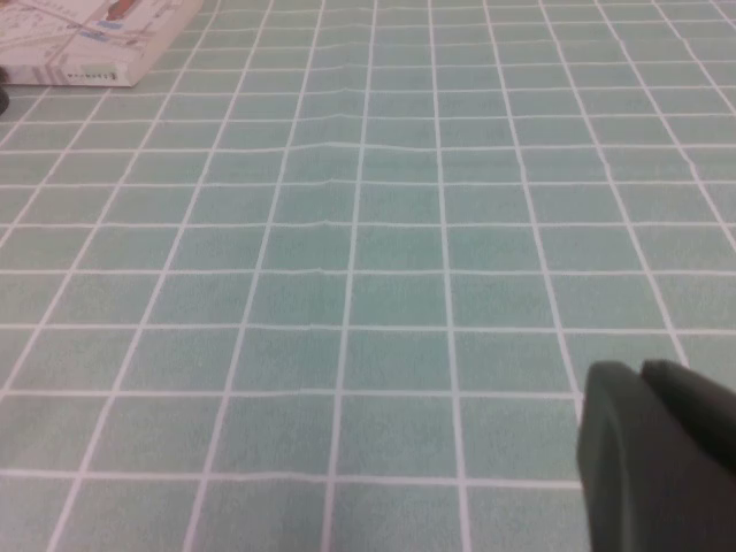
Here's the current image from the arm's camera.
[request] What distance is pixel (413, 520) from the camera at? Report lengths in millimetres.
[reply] 242 millimetres
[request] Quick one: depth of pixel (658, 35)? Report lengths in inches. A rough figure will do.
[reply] 21 inches
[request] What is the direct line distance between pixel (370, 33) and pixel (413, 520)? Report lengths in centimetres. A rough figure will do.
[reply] 44 centimetres
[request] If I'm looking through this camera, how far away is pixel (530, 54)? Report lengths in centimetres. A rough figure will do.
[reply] 53 centimetres
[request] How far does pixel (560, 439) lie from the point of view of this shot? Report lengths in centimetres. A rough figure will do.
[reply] 26 centimetres
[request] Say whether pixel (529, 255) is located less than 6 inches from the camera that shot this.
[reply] No
